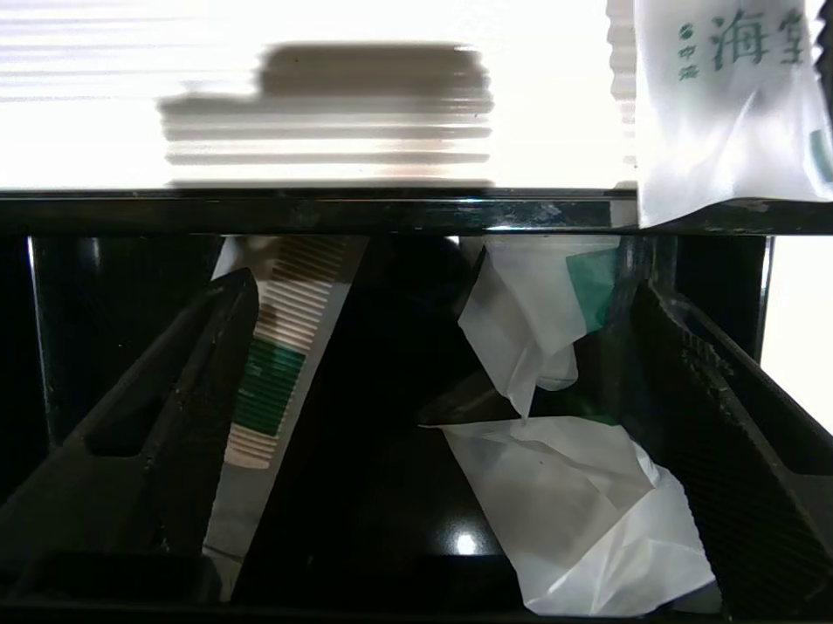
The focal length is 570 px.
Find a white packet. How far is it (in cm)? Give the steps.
Pixel: (733, 129)
Endpoints: (636, 113), (825, 106)
Size in the image = sqrt((825 - 636)**2 + (113 - 106)**2) = 189 px
Actual size ~ 3.3 cm
Depth = focal length * actual size / size in the image = 570 * 3.3 / 189 = 10.0 cm
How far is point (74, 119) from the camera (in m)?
0.12
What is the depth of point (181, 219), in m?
0.12
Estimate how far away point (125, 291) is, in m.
0.17
